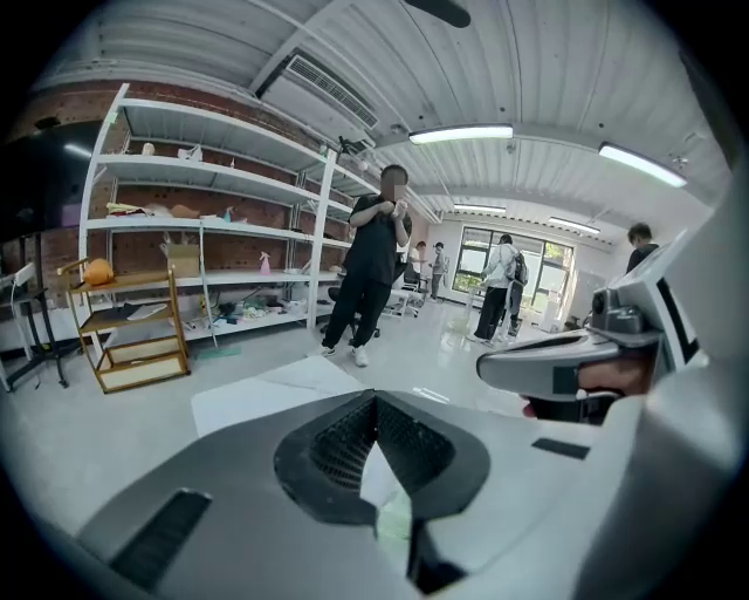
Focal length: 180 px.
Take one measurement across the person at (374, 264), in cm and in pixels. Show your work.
Actual size ≈ 38.2 cm
Endpoints: (345, 258), (395, 269)
Size in the image = √((395 - 345)² + (269 - 258)²) = 51 px
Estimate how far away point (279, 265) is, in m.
2.089
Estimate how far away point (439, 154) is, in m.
2.361
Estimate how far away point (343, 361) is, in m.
1.456
